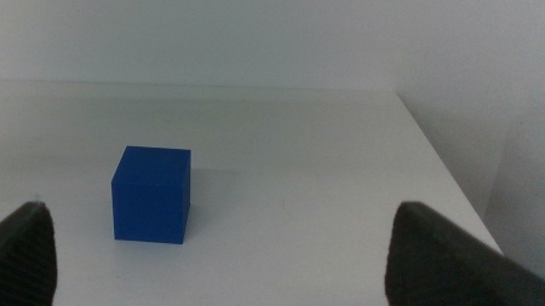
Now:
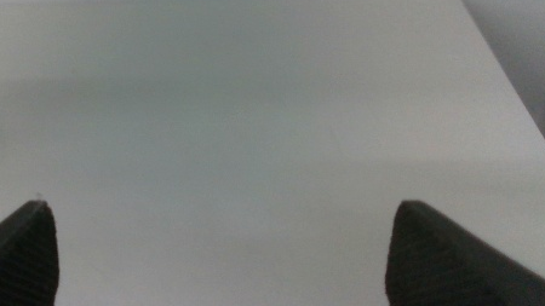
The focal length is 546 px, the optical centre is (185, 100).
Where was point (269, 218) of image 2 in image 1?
[220, 274]
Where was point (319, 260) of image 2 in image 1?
out of view
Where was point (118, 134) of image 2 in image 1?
[76, 194]
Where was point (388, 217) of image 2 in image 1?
[334, 277]
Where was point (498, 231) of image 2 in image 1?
hidden
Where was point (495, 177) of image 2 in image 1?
hidden
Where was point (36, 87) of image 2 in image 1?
out of view
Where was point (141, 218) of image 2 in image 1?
[92, 270]
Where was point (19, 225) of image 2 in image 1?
on the gripper
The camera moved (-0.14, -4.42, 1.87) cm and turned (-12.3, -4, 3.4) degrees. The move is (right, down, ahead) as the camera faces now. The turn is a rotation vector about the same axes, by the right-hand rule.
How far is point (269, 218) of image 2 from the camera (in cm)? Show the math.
Match in image 1: (220, 274)
Lens distortion: small
Corrected for the turn = (220, 274) rotated by (12.3, 4, -3.4) degrees = (263, 149)
Disparity in y = 149 − 218 = -69 px
Pixels from centre = 149 − 100 = 49 px
Depth = (focal length × move down − pixels from centre × move ahead) / disparity = (546 × (-4.42) − 49 × 1.87) / (-69) = (-2413.32 − 91.63) / (-69) = -2504.95 / (-69) = 36.3 cm
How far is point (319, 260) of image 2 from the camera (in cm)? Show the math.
Match in image 1: out of view, so can't triangulate
Depth ≈ 33.5 cm
